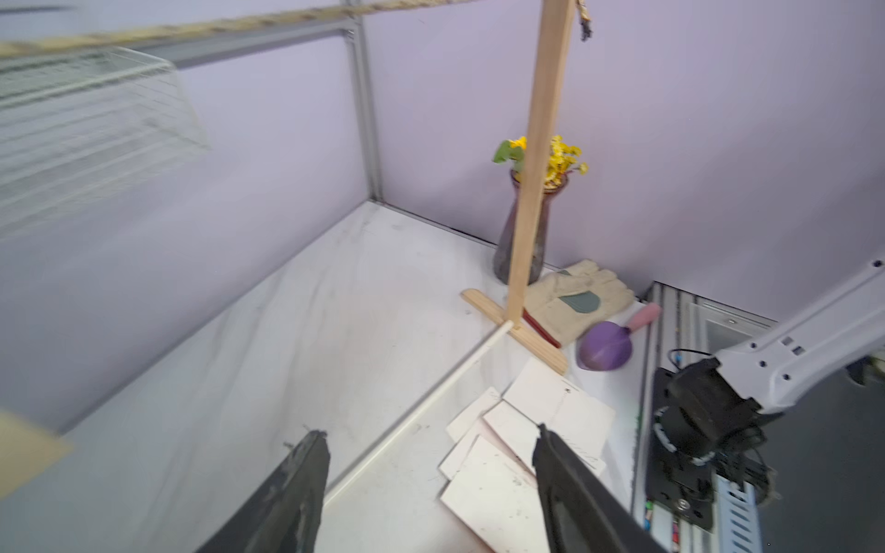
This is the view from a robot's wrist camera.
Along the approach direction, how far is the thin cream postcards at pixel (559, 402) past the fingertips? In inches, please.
11 inches
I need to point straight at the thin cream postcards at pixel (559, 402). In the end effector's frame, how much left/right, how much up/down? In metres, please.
Right: 0.19 metres, then down: 0.30 metres
